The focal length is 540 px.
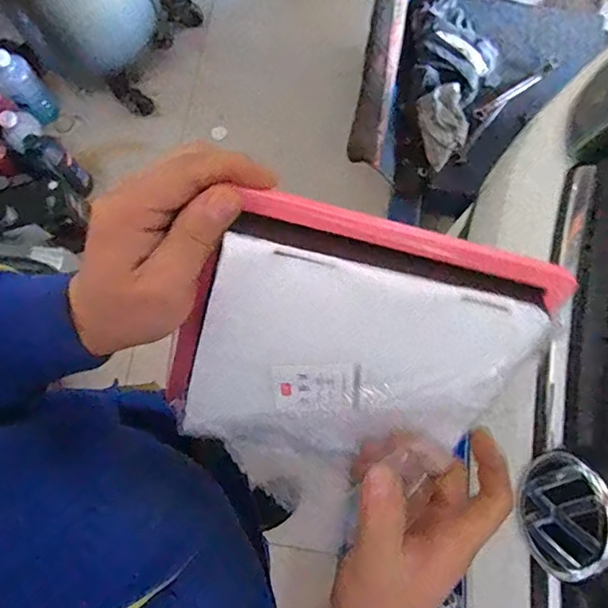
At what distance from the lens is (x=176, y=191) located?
25.6 centimetres

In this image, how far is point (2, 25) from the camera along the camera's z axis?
147.0cm

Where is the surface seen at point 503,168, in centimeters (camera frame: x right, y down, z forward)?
(27.3, -18.5, 74.3)

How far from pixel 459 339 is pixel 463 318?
1.3 centimetres

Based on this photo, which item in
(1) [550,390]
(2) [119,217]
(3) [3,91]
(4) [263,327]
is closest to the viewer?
(2) [119,217]

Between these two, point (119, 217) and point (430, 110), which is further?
point (430, 110)

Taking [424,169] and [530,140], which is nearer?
[530,140]

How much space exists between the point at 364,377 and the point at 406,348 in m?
0.032

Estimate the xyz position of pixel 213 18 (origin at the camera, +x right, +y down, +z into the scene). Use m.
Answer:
(-0.293, -0.922, 1.752)

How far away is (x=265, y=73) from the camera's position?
191.9 cm

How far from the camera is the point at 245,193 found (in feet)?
0.851

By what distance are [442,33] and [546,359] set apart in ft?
3.040

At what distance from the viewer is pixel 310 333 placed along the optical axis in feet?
0.949

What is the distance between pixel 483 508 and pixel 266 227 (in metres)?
0.199

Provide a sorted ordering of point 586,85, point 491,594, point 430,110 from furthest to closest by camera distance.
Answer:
point 430,110
point 491,594
point 586,85

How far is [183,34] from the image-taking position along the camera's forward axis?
156.3cm

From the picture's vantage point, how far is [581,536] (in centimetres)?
50.7

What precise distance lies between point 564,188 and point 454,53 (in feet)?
2.421

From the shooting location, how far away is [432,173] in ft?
4.340

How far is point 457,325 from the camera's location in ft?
0.934

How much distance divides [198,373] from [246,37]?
1.789 meters

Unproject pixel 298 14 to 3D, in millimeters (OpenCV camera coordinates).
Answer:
(-17, -961, 1802)

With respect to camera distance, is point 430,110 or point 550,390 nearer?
point 550,390
